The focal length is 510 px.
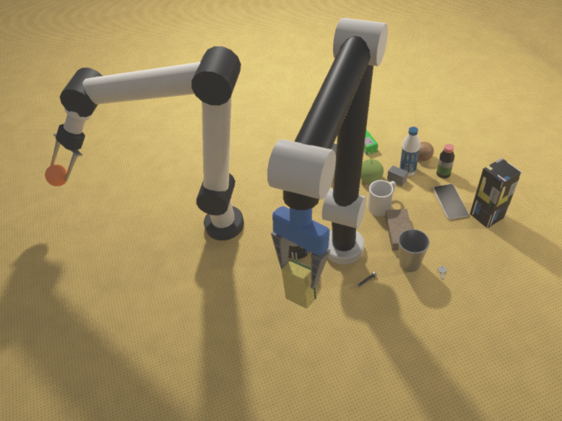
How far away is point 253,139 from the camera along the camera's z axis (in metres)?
1.939

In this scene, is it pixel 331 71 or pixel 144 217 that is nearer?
pixel 331 71

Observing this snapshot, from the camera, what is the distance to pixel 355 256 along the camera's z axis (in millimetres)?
1502

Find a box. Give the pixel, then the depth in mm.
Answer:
(495, 192), 1460 mm

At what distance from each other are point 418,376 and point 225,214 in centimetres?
72.0

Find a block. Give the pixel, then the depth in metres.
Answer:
(397, 175), 1.693 metres

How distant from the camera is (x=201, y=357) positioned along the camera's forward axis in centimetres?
136.6

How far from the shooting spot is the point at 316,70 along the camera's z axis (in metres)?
2.204

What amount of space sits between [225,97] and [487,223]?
2.928 ft

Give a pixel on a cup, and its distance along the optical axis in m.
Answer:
(412,244), 1.488 m

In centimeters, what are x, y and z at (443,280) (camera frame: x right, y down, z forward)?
(46.6, 20.1, 145.8)

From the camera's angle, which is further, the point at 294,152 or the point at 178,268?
the point at 178,268

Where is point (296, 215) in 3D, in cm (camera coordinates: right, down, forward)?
(3.0, 1.0, 98.9)

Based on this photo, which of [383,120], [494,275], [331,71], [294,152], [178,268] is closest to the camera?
[294,152]

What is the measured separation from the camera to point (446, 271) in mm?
1474

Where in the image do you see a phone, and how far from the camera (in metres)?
[451,201], 1.639 metres

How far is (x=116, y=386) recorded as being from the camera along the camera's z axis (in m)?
1.332

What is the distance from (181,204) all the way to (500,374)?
109.2 centimetres

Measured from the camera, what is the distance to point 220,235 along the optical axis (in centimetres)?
159.9

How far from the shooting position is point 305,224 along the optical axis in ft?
3.297

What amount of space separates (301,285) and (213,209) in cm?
50.6
